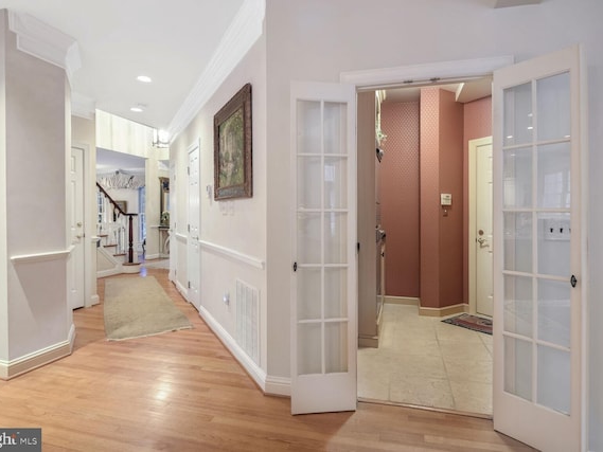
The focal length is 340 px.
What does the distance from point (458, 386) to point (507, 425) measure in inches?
22.5

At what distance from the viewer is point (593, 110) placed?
182 cm

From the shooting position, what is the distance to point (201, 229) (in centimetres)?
430

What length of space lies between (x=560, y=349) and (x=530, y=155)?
1.08m

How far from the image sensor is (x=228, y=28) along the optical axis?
9.37ft

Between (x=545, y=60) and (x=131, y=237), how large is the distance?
26.6ft

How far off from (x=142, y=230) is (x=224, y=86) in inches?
337

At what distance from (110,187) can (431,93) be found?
35.1 feet

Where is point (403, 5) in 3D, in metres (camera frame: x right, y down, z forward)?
(0.65, -1.41, 2.15)

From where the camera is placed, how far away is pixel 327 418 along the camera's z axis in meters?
2.16

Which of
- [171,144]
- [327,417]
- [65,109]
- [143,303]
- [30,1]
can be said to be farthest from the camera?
[171,144]

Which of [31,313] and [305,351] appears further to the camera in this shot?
[31,313]

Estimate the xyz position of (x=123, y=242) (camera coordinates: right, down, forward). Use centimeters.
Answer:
(-441, 42, 846)

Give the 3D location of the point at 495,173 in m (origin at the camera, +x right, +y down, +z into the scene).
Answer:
(1.16, -0.32, 2.00)

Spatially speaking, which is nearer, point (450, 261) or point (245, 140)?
point (245, 140)

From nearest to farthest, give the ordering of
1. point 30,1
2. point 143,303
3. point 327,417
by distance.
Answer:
1. point 327,417
2. point 30,1
3. point 143,303

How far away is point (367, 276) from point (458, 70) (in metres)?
1.97

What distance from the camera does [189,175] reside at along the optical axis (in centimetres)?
489

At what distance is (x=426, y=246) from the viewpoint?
4.43m

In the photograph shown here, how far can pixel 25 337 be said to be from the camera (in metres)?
2.87

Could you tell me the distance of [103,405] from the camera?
2.31 metres

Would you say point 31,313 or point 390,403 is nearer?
point 390,403

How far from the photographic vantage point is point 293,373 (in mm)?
2218
